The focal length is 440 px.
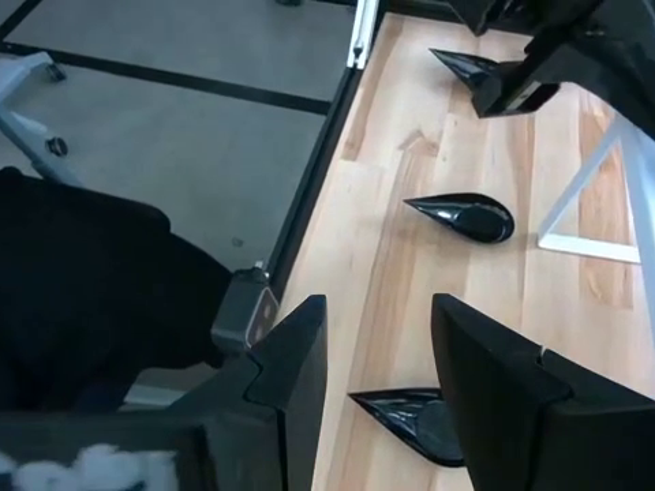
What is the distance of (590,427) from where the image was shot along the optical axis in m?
0.053

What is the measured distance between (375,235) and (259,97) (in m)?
1.350

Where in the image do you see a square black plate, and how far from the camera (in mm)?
(420,415), 289 mm

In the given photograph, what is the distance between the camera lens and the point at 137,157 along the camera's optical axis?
147.2 cm

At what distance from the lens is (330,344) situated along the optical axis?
333 mm

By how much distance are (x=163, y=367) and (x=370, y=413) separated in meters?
0.376

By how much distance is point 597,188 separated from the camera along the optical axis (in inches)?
15.54

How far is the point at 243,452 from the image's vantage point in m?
0.045

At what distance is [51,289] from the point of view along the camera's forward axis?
55.0 cm

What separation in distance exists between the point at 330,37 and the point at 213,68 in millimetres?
471

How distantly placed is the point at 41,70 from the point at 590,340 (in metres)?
1.974

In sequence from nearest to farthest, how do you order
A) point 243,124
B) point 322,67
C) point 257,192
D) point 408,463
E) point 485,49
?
1. point 408,463
2. point 485,49
3. point 257,192
4. point 243,124
5. point 322,67

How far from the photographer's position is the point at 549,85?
0.939 ft

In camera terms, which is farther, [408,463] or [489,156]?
[489,156]

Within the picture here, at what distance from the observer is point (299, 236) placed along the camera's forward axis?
1.247ft

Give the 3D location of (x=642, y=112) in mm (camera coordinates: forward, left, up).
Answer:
(214, -158, 67)

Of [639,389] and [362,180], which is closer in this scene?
[639,389]

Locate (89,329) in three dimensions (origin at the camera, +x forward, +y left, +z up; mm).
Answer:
(550, 287, -101)
